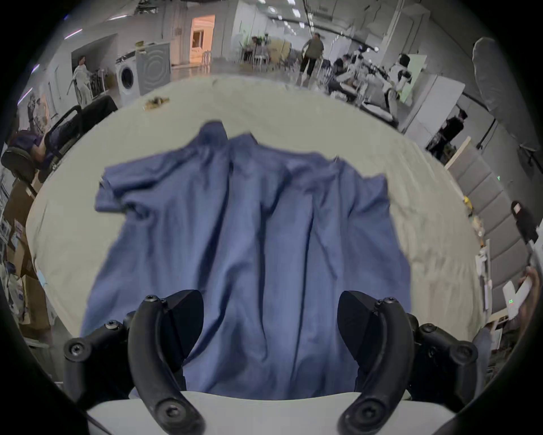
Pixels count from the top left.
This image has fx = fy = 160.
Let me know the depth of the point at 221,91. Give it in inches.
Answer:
15.9 inches
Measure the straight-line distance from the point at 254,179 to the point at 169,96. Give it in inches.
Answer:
19.4 inches
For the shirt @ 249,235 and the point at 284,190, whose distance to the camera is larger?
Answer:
the point at 284,190
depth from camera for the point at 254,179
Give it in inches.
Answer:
8.4 inches
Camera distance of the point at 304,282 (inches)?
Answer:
6.0 inches
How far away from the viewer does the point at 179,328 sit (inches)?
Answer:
2.4 inches
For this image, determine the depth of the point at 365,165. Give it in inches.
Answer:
12.0 inches
